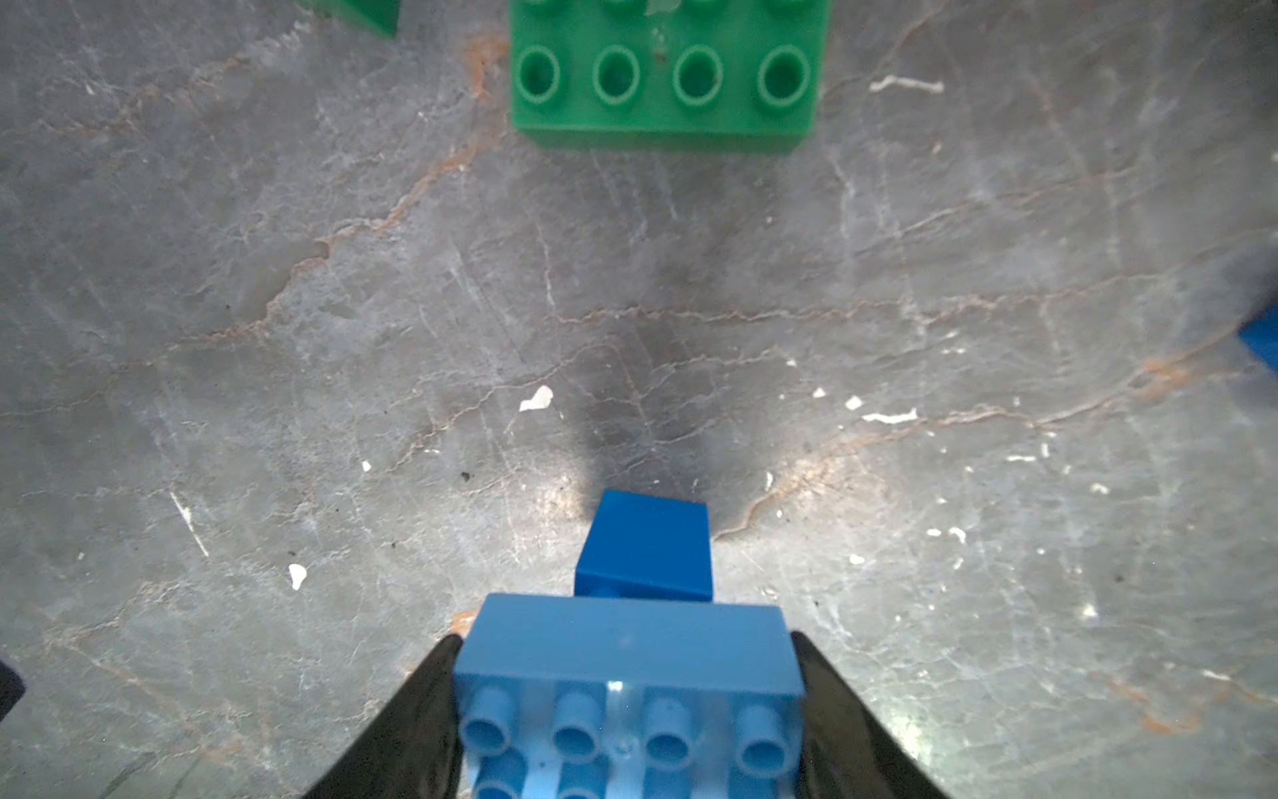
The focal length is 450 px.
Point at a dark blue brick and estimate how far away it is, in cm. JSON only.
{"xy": [645, 546], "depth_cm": 11.6}
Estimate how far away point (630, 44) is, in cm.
9.0
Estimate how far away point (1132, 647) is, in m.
0.127
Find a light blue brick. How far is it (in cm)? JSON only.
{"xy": [621, 693], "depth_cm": 7.7}
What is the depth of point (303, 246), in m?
0.131
